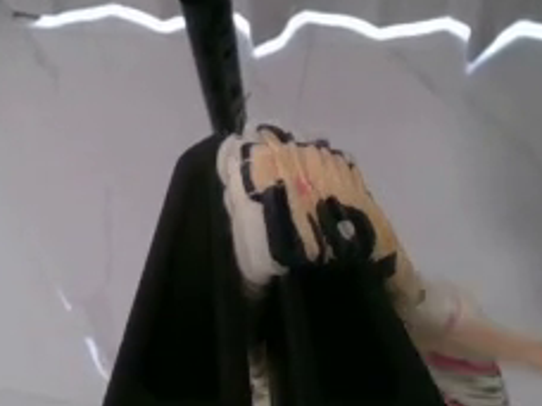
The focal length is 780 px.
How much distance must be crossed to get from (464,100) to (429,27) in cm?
17.9

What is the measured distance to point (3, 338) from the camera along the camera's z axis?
4.068 ft

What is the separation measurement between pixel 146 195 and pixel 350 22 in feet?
1.81

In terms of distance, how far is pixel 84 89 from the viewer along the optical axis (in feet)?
5.03

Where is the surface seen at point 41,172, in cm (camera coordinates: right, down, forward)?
(-43.5, -5.7, 142.3)

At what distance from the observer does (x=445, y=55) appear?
60.53 inches

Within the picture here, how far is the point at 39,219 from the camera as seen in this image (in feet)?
4.48

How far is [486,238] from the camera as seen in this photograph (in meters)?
1.31

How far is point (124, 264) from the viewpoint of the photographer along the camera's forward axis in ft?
4.30

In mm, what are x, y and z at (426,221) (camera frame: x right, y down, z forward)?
(254, 32, 1338)

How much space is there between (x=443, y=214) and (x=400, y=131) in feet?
0.62

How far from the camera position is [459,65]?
1.52m

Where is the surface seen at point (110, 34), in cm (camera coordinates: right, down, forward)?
(-34.5, -36.0, 161.7)

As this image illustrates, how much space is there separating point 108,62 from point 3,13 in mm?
309

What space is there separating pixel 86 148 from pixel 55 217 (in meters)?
0.16

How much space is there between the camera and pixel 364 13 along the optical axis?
1560mm

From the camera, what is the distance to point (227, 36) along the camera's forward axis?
0.63 meters
